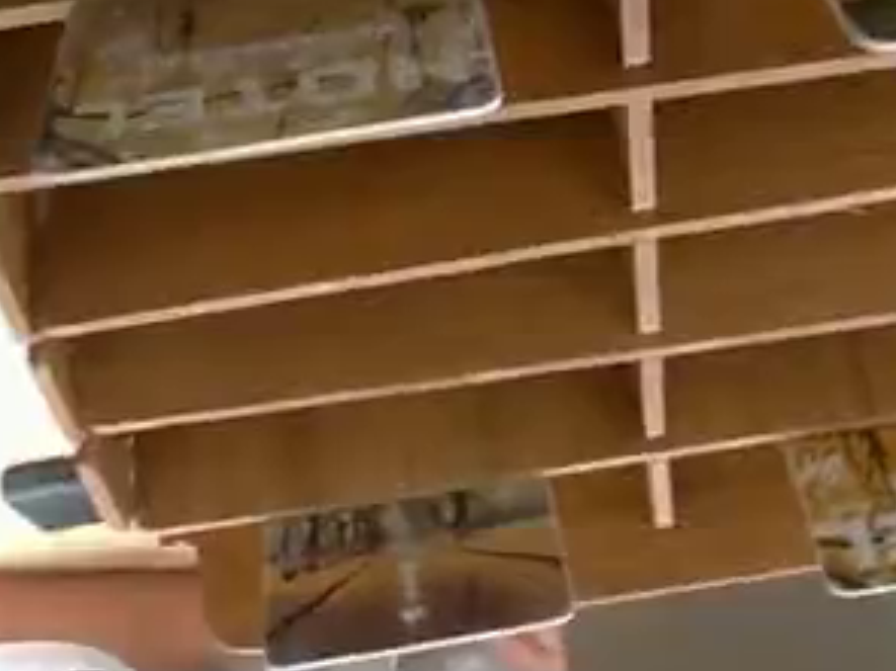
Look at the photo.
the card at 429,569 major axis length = 5.4 cm.
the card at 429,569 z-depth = 23.6 cm.
